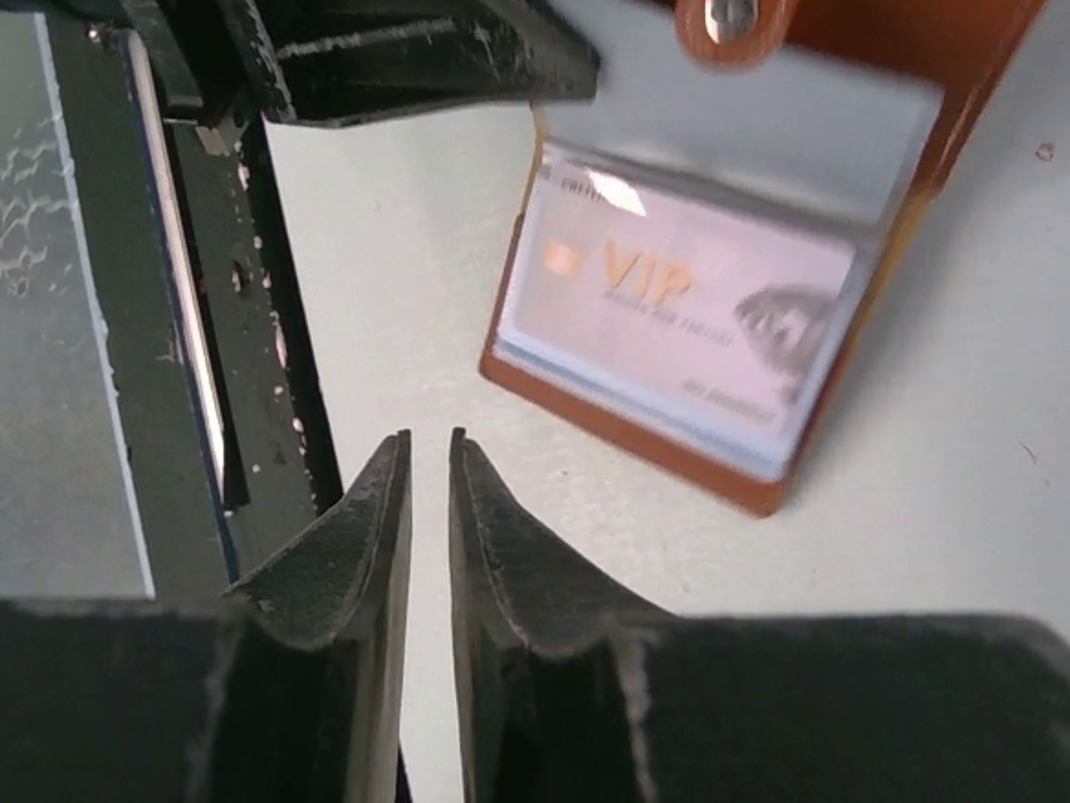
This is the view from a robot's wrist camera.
**Question:** For someone facing the lens head-on, which arm, left or right, would have to reach across their body to touch the card holder near (913, 6)?
**Answer:** right

**Question:** To move the card holder near (913, 6) away from the middle of the image, do I slide it left or right?
**Answer:** right

